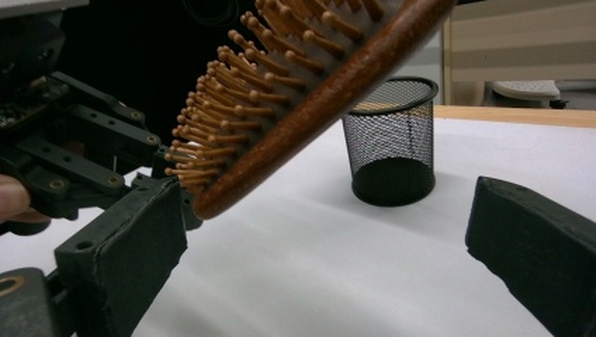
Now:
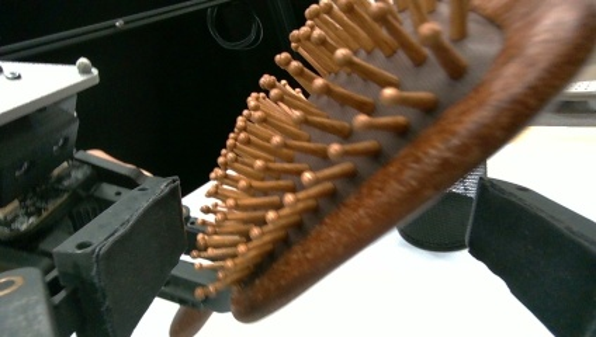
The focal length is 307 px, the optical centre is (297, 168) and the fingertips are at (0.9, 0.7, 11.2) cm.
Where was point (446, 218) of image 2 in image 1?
[396, 177]
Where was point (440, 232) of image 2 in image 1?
[390, 190]
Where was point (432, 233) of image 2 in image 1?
[382, 191]
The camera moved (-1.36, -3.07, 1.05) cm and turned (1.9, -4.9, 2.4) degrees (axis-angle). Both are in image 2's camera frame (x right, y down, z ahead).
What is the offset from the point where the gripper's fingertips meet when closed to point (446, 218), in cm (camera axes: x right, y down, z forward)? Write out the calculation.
Match in image 1: (396, 177)
Lens distortion: small
With the camera's turn undone = (396, 177) rotated by (-1.9, 4.9, -2.4) degrees = (427, 183)
Shift in y = 183 - 218 = -35 px
Pixels from centre = 183 - 168 = 15 px
Depth = (focal length · move down - pixels from centre · move ahead) / shift = (307 · (-3.07) - 15 · 1.05) / (-35) = (-942.49 - 15.75) / (-35) = -958.24 / (-35) = 27.4 cm
Right of the camera = (x - centre x) · depth / focal length = (446 - 297) · 27.4 / 307 = 13.3 cm
Down from the camera = (y - centre y) · depth / focal length = (218 - 168) · 27.4 / 307 = 4.5 cm
From the fingertips = (right, down, depth) - fingertips = (13.3, 4.5, 27.4) - (0.9, 0.7, 11.2) = (12.4, 3.8, 16.2) cm
Between the fingers? no
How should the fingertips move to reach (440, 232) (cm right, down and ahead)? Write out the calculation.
Match in image 1: (390, 190)
Lens distortion: small
With the camera's turn undone = (390, 190) rotated by (-1.9, 4.9, -2.4) degrees = (421, 196)
Shift in y = 196 - 232 = -36 px
Pixels from centre = 196 - 168 = 28 px
Depth = (focal length · move down - pixels from centre · move ahead) / shift = (307 · (-3.07) - 28 · 1.05) / (-36) = (-942.49 - 29.4) / (-36) = -971.89 / (-36) = 27.0 cm
Right of the camera = (x - centre x) · depth / focal length = (440 - 297) · 27.0 / 307 = 12.6 cm
Down from the camera = (y - centre y) · depth / focal length = (232 - 168) · 27.0 / 307 = 5.6 cm
From the fingertips = (right, down, depth) - fingertips = (12.6, 5.6, 27.0) - (0.9, 0.7, 11.2) = (11.7, 4.9, 15.8) cm
Between the fingers? no
